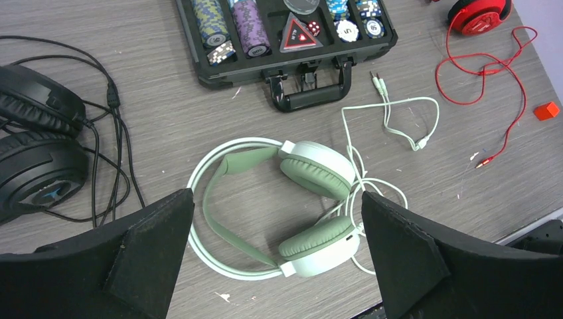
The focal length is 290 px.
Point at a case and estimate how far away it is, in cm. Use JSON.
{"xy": [241, 70], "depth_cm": 39.8}
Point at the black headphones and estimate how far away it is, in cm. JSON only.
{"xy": [44, 157], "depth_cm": 28.5}
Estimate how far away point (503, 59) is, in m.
0.604
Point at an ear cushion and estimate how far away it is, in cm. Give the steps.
Location: (334, 228)
Opposite edges: (281, 255), (350, 221)
Size in the image = sqrt((350 - 281)^2 + (255 - 221)^2) = 77 px
Physical size ≈ 9.4 cm
Depth = focal length * physical size / size in the image = 290 * 9.4 / 77 = 35.4 cm
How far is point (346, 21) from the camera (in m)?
0.461
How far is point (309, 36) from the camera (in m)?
0.438
